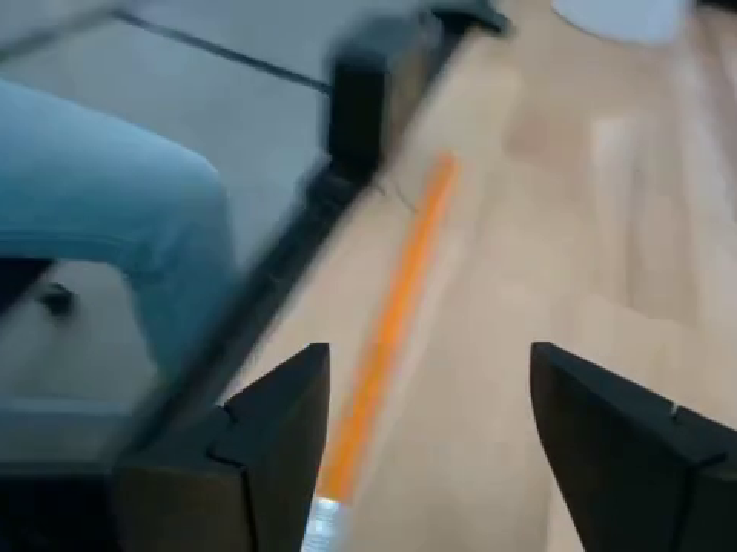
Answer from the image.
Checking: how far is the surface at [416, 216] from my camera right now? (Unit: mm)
204 millimeters
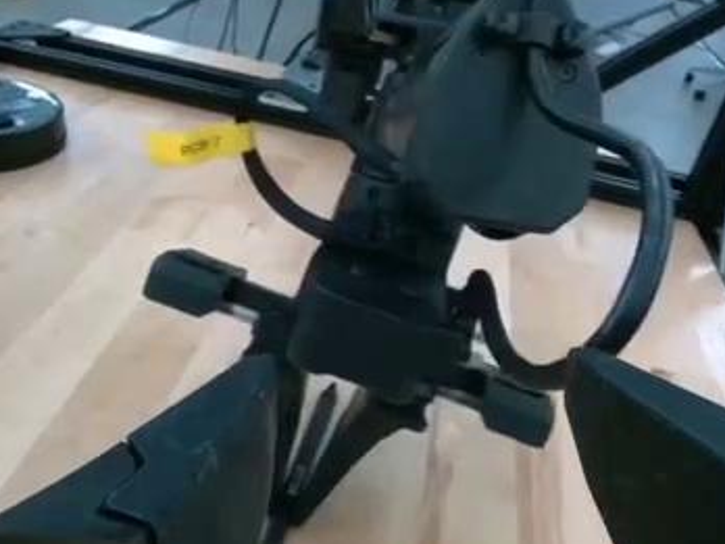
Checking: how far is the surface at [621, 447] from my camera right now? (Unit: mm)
88 millimeters
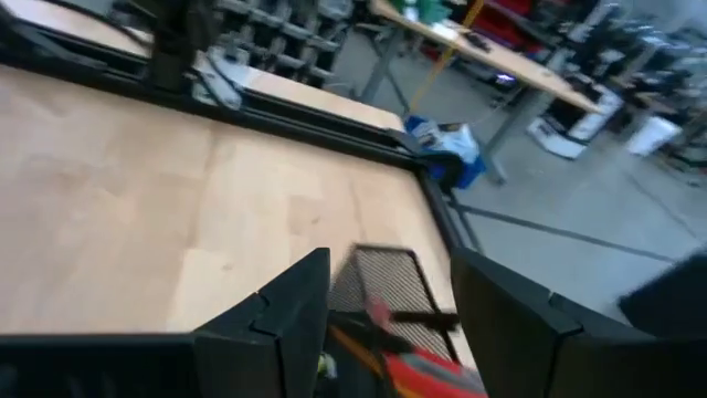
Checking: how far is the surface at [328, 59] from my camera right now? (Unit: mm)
2028 millimeters
